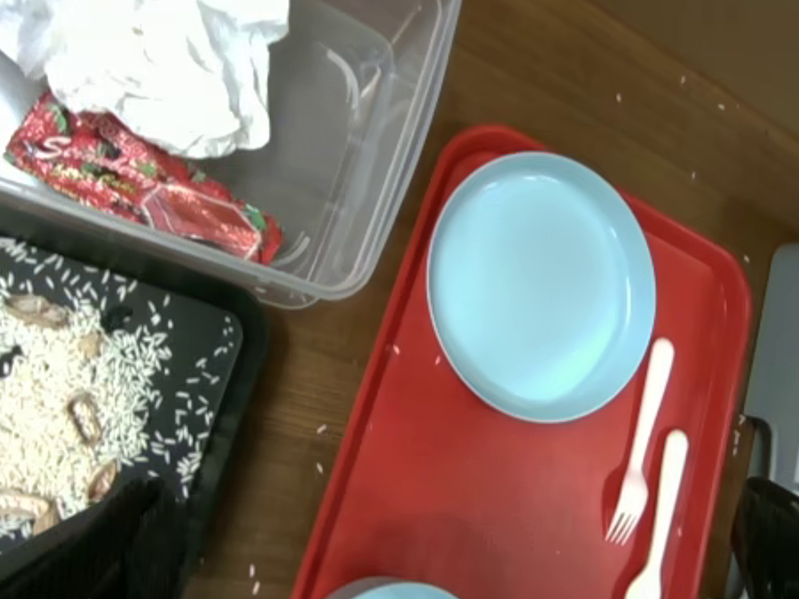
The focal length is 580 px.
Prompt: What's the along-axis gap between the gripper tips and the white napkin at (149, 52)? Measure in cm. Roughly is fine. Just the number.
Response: 24

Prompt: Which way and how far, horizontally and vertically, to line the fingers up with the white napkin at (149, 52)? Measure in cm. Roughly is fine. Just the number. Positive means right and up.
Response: (-15, 6)

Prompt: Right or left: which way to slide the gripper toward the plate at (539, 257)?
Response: right

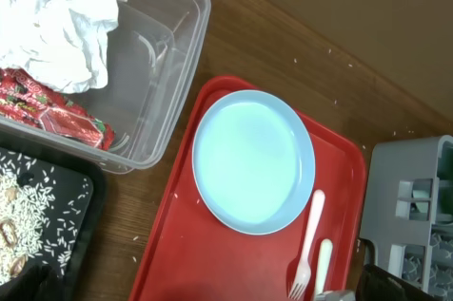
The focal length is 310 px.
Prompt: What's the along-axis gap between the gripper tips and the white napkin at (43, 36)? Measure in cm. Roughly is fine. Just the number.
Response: 24

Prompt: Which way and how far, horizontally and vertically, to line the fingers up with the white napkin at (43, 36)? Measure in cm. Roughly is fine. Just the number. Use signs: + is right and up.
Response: (-15, 6)

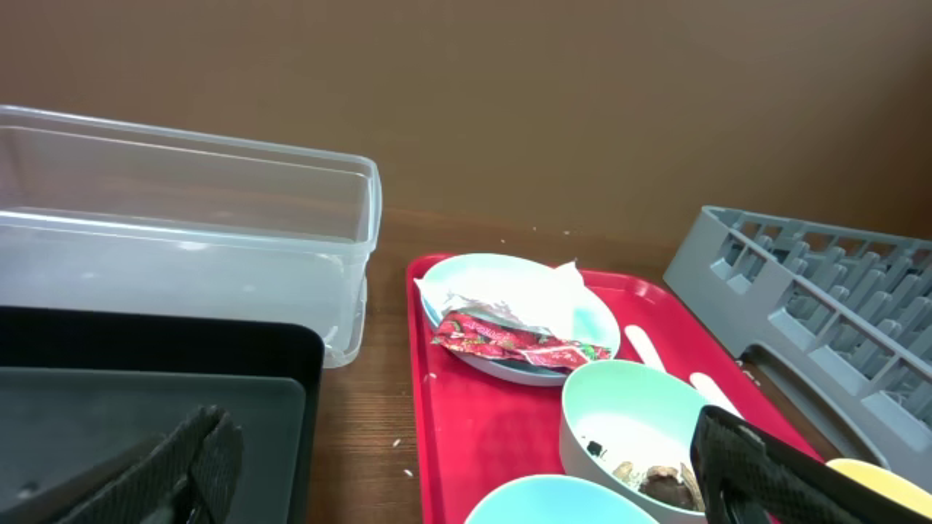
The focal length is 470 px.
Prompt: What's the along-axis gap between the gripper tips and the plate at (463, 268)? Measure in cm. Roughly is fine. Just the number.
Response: 36

